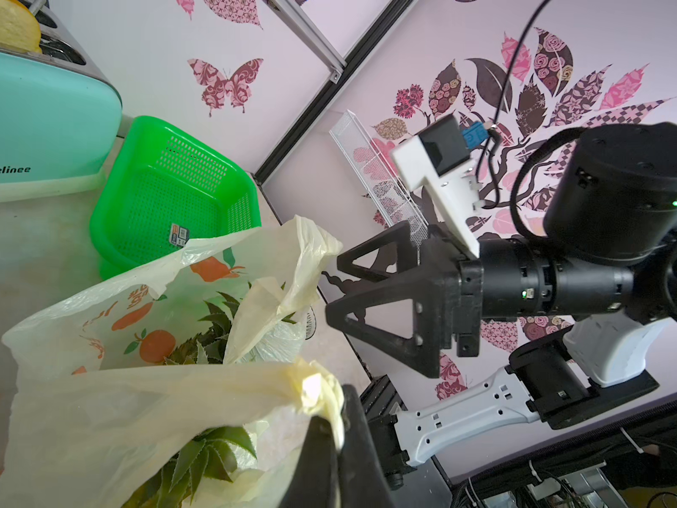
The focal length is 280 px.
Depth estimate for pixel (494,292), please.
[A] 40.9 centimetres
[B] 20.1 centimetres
[B] 20.1 centimetres

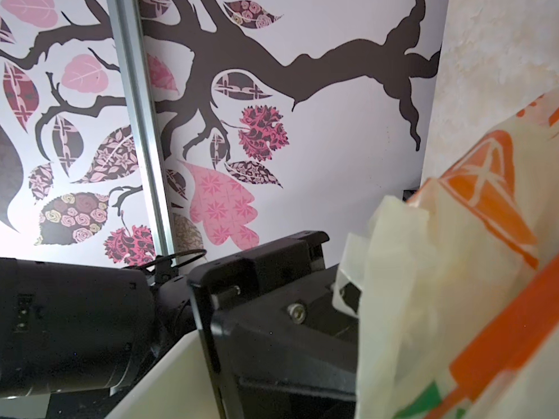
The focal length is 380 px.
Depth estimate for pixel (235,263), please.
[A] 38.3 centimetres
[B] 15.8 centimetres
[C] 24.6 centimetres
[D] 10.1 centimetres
[B] 15.8 centimetres

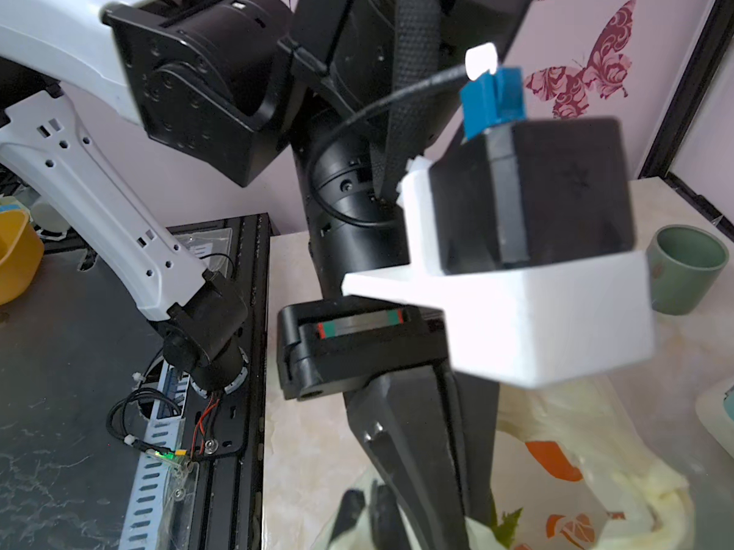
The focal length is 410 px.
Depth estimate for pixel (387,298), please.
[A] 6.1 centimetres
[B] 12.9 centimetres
[B] 12.9 centimetres

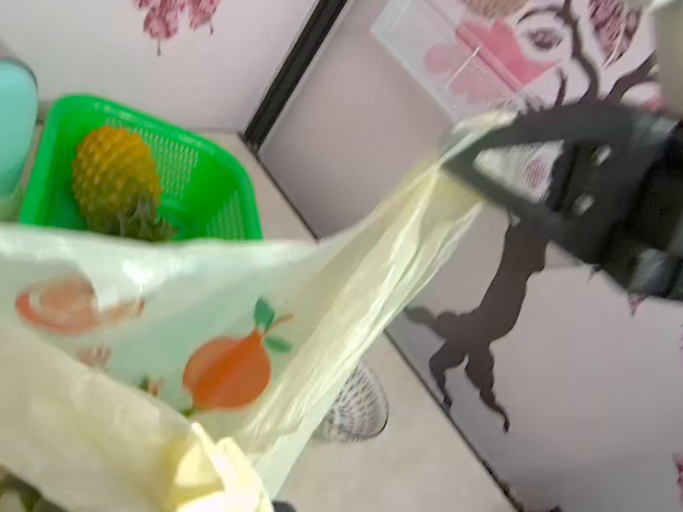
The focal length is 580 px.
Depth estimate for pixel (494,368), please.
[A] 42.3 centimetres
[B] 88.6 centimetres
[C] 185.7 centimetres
[B] 88.6 centimetres

